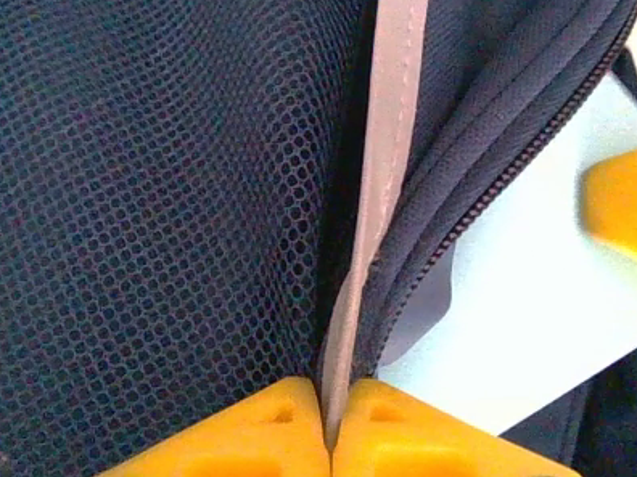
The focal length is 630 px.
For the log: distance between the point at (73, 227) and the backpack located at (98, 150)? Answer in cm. 1.5
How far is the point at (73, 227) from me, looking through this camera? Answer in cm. 11.6
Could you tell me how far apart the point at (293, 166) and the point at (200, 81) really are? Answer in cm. 2.8
